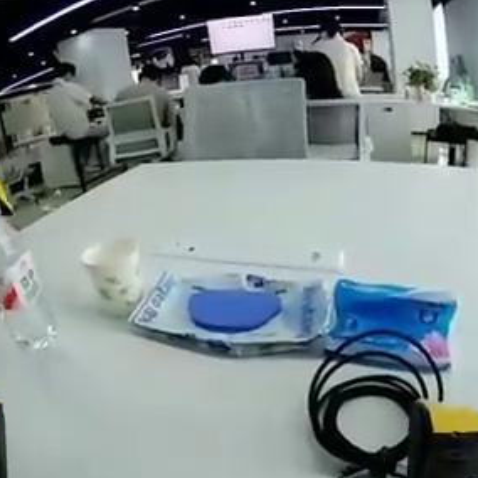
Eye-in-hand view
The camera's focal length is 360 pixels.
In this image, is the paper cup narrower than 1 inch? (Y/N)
N
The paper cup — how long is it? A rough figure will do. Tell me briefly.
About 4 inches.
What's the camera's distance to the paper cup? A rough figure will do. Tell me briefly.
It's about 17 inches away.
